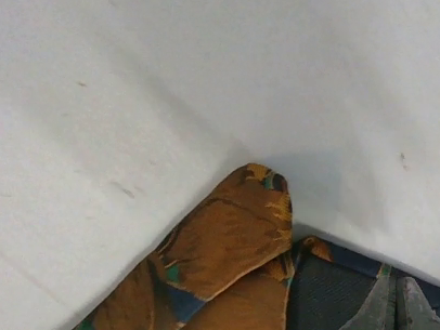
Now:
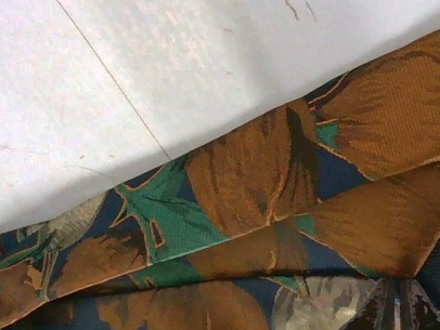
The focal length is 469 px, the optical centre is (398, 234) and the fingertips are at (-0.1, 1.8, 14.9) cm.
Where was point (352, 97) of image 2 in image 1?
[182, 241]
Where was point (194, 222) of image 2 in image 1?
out of view
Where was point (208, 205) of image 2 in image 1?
out of view
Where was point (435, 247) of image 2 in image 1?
out of view
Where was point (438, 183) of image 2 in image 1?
[265, 287]
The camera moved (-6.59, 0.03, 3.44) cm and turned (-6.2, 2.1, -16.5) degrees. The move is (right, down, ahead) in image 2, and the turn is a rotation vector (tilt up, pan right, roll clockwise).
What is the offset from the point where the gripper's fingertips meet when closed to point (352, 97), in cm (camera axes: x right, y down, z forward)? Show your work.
In image 1: (182, 241)
Lens distortion: small
With the camera's turn undone = (182, 241) rotated by (6.2, -2.1, 16.5) degrees = (173, 124)
Shift in x = 173 - 352 = -179 px
Pixels from centre = 173 - 398 = -225 px
Depth = (focal length * move right - pixels from centre * move ahead) / shift = (469 * (-6.59) - (-225) * 3.44) / (-179) = (-3090.71 - (-774)) / (-179) = -2316.71 / (-179) = 12.9 cm
Right of the camera = (x - centre x) * depth / focal length = (352 - 398) * 12.9 / 469 = -1.3 cm
Down from the camera = (y - centre y) * depth / focal length = (97 - 234) * 12.9 / 469 = -3.8 cm
From the fingertips = (right, down, depth) - fingertips = (-1.3, -3.8, 12.9) - (-0.1, 1.8, 14.9) = (-1.2, -5.6, -2.0) cm
Would the fingertips close on that exact spot? no
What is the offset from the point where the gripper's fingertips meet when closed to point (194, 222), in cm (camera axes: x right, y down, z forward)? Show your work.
In image 1: out of view, so can't triangulate
Depth ≈ 15.0 cm
Right of the camera = (x - centre x) * depth / focal length = (194 - 398) * 15.0 / 469 = -6.5 cm
Down from the camera = (y - centre y) * depth / focal length = (222 - 234) * 15.0 / 469 = -0.4 cm
From the fingertips = (right, down, depth) - fingertips = (-6.5, -0.4, 15.0) - (-0.1, 1.8, 14.9) = (-6.4, -2.2, 0.1) cm
Would the fingertips close on that exact spot? no
